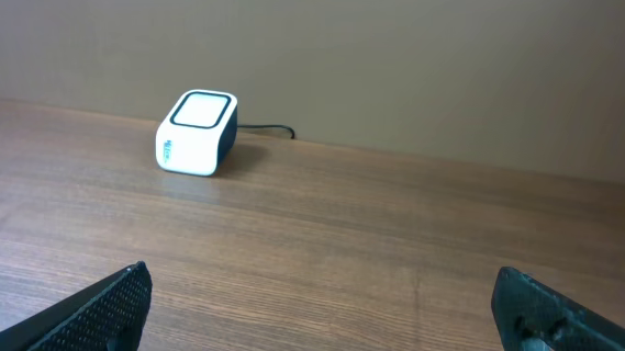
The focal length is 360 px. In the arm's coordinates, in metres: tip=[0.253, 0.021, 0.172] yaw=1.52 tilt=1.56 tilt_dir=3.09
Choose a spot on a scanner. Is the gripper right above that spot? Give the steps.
Scanner: pixel (199, 131)
Where the gripper would land: below the image
Error right in the image ≈ -0.158 m
Error up in the image ≈ 0.378 m
Image right, in the arm's axes = (cos(yaw), sin(yaw)) = (cos(1.52), sin(1.52)) = (0.051, 0.999)
Image up, in the arm's axes = (-sin(yaw), cos(yaw)) = (-0.999, 0.051)
Move = error right × image right + error up × image up = -0.158 × (0.051, 0.999) + 0.378 × (-0.999, 0.051) = (-0.386, -0.139) m
Target = tip + move = (0.253, 0.021) + (-0.386, -0.139) = (-0.133, -0.118) m
Distance to move = √((-0.386)² + (-0.139)²) = 0.410 m
Lined up (within 0.02 m)? 0.410 ≥ 0.02, so no
